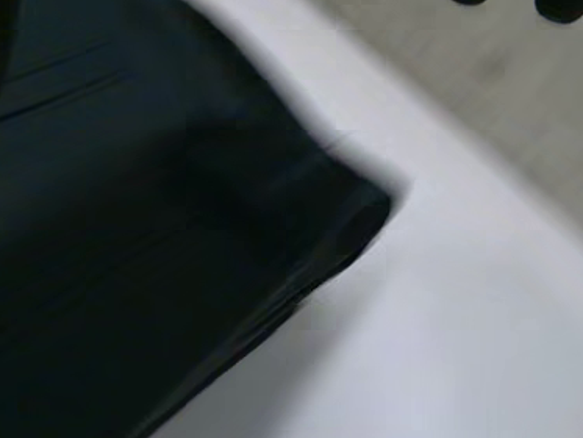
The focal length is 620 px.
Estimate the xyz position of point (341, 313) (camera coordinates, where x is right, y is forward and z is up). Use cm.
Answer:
(2.3, 29.0, -4.4)

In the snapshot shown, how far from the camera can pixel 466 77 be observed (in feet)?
2.039

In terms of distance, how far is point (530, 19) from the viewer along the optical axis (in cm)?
57.9

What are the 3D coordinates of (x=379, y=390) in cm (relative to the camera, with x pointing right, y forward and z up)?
(3.7, 26.7, -7.3)

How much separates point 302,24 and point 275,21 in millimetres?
44

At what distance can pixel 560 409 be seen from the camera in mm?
336

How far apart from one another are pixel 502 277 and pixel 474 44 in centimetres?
29.0

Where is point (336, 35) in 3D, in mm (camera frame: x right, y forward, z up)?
(46, 622, 187)

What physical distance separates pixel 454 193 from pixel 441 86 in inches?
7.75

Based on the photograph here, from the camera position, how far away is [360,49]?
0.632 metres

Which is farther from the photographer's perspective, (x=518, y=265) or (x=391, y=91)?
(x=391, y=91)

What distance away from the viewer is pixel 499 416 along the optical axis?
30.1cm

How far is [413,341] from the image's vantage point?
30.6cm

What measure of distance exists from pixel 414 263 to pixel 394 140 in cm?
15.6

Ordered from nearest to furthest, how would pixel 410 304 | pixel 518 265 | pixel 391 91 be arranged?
pixel 410 304 < pixel 518 265 < pixel 391 91

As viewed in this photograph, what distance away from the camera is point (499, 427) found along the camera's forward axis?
295 millimetres

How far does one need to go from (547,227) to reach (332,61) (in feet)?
0.795

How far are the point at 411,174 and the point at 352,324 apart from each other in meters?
0.199

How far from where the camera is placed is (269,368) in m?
0.241

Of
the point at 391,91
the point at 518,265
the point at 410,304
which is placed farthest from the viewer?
the point at 391,91

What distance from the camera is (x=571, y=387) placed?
1.181 ft
